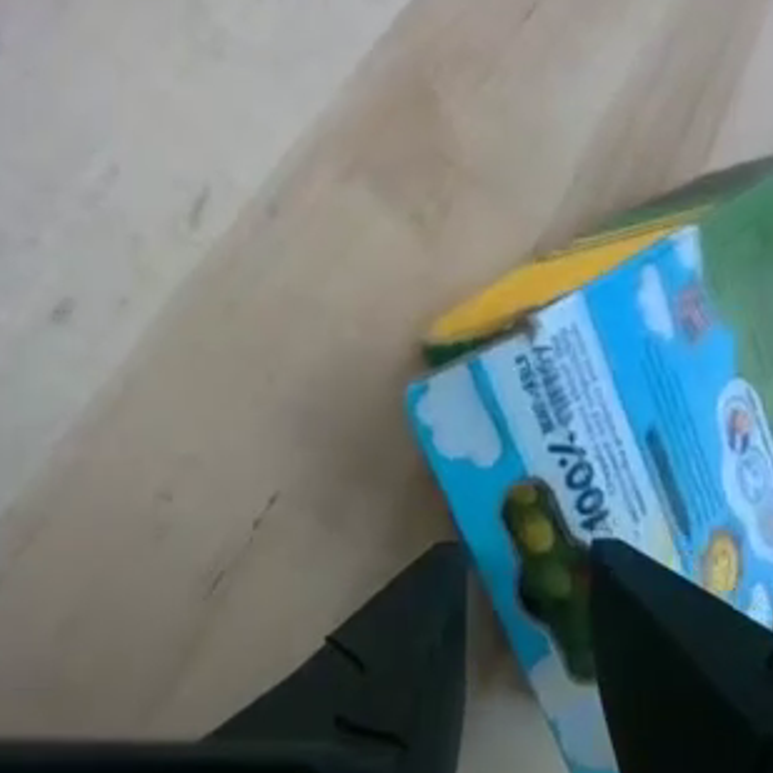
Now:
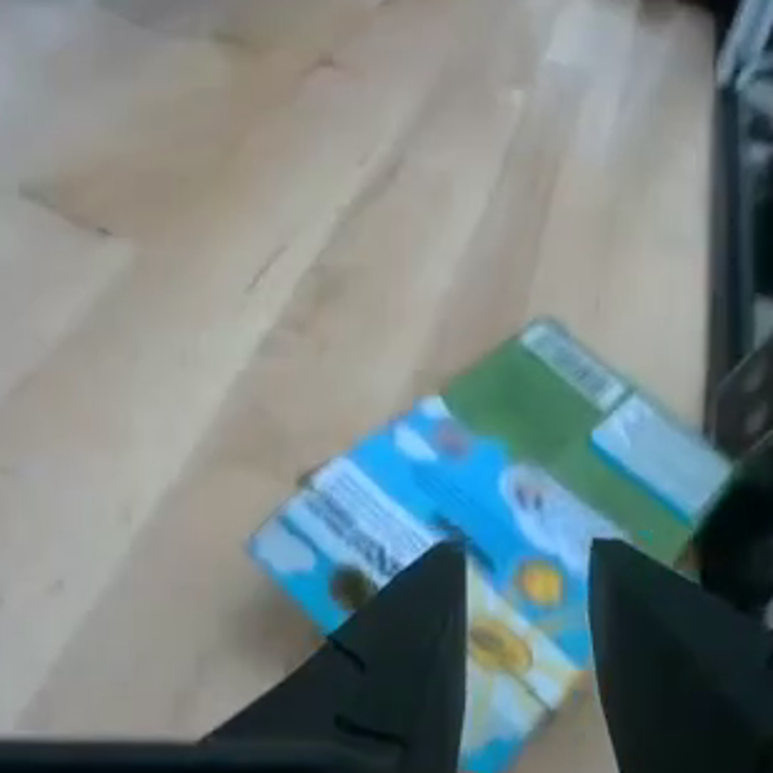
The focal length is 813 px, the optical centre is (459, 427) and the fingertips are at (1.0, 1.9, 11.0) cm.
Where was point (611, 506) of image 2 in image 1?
out of view
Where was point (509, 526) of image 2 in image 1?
[714, 473]
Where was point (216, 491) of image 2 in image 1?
[337, 221]
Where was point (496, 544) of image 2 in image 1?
[698, 496]
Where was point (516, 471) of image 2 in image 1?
[737, 388]
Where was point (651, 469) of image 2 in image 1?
out of view
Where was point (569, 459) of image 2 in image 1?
out of view
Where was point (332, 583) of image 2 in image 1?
[509, 498]
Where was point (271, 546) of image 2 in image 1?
[443, 407]
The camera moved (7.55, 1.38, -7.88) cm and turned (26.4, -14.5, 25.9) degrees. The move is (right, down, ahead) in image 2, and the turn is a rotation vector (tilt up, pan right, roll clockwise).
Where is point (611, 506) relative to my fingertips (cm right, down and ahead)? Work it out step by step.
In image 1: out of view, so can't triangulate
Estimated depth ≈ 20.3 cm
Right of the camera = (x - centre x) * depth / focal length = (611 - 459) * 20.3 / 813 = 3.8 cm
Down from the camera = (y - centre y) * depth / focal length = (506 - 427) * 20.3 / 813 = 2.0 cm
From the fingertips = (right, down, depth) - fingertips = (3.8, 2.0, 20.3) - (1.0, 1.9, 11.0) = (2.8, 0.1, 9.3) cm
Between the fingers? no
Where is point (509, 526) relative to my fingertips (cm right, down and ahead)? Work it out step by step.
In image 1: (714, 473)
Lens distortion: small
Without the rotation = (714, 473) rotated by (-26.4, 14.5, -25.9) degrees = (1097, 699)
Parallax in x = 1097 - 509 = 588 px
Pixels from centre = 1097 - 459 = 638 px
Depth = (focal length * move right - pixels from centre * move ahead) / parallax = (813 * 7.55 - 638 * (-7.88)) / 588 = (6138.15 - (-5027.44)) / 588 = 11165.59 / 588 = 19.0 cm
Right of the camera = (x - centre x) * depth / focal length = (509 - 459) * 19.0 / 813 = 1.2 cm
Down from the camera = (y - centre y) * depth / focal length = (526 - 427) * 19.0 / 813 = 2.3 cm
From the fingertips = (right, down, depth) - fingertips = (1.2, 2.3, 19.0) - (1.0, 1.9, 11.0) = (0.2, 0.4, 8.0) cm
Between the fingers? no
